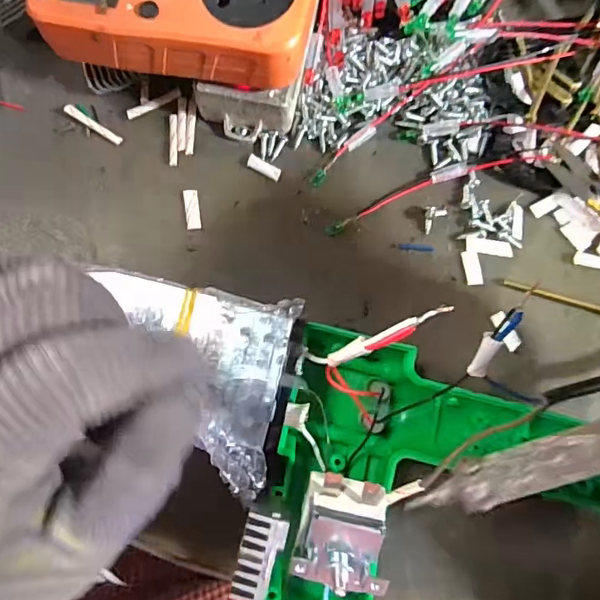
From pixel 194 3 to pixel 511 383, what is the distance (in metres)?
0.235

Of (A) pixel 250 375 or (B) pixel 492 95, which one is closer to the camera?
(A) pixel 250 375

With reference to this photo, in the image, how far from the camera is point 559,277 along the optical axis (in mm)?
263

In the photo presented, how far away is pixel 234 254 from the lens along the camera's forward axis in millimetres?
243

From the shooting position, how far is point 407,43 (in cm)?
25.9

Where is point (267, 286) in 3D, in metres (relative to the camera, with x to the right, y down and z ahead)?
(-0.018, -0.008, 0.244)

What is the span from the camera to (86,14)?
187 mm

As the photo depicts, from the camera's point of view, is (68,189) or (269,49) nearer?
(269,49)

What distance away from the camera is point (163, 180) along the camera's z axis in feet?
0.813

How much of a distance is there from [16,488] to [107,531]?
31mm

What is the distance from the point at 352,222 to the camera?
0.255 meters

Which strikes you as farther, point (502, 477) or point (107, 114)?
point (107, 114)

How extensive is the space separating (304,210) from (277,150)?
0.038m

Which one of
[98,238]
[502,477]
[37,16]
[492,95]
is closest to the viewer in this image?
[502,477]

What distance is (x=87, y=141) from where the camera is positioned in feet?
0.810

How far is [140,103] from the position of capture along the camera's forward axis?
25.0 centimetres

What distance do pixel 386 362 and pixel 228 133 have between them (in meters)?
0.147

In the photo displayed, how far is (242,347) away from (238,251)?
0.060m

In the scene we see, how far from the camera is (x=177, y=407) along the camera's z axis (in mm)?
129

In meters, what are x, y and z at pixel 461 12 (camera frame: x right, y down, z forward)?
(0.087, -0.157, 0.250)

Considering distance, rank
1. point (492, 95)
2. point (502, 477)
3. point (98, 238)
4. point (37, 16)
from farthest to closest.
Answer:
point (492, 95) → point (98, 238) → point (37, 16) → point (502, 477)

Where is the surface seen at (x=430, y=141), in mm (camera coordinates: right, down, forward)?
(72, -90, 263)

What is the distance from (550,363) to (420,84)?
161 millimetres
